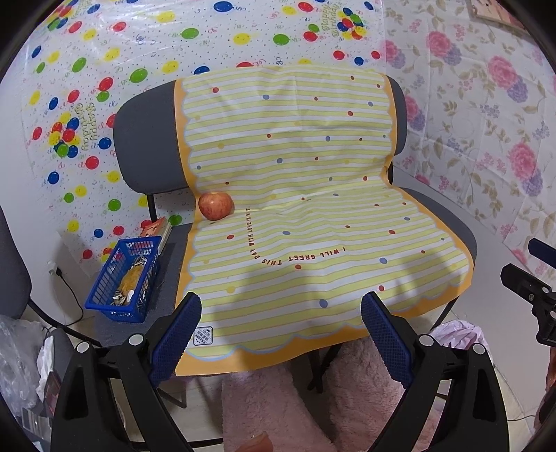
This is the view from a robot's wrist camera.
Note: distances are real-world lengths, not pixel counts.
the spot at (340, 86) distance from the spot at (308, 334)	56.0 centimeters
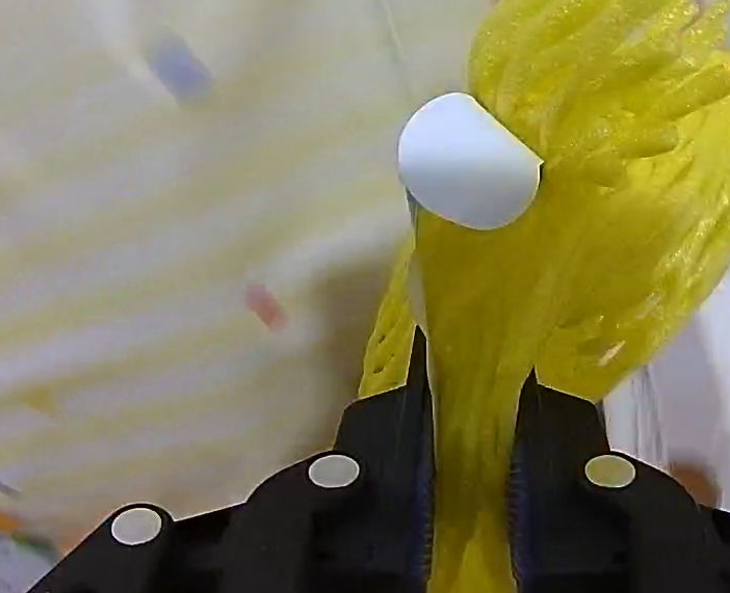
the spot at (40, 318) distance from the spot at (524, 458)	21.4 centimeters
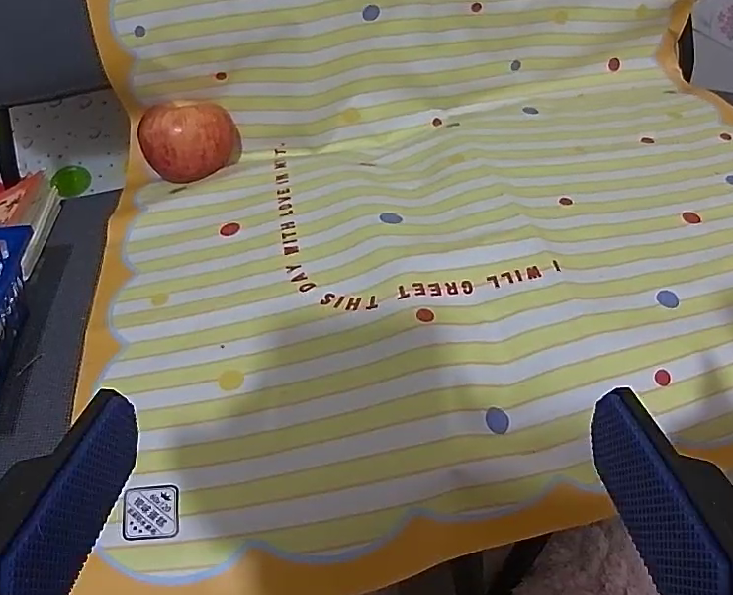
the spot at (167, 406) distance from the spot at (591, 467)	22.7 centimeters
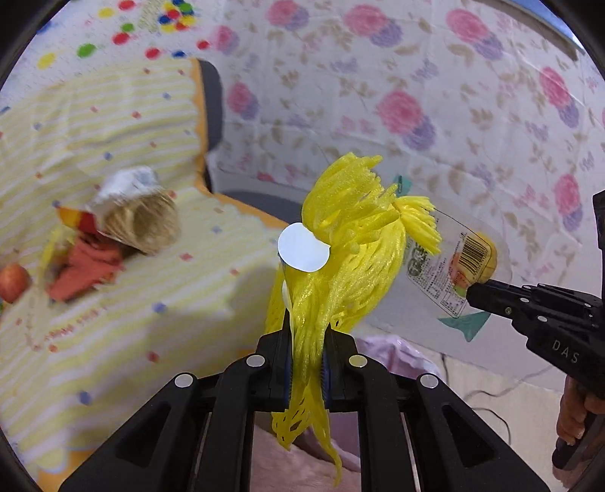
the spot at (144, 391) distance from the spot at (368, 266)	20.8 centimeters
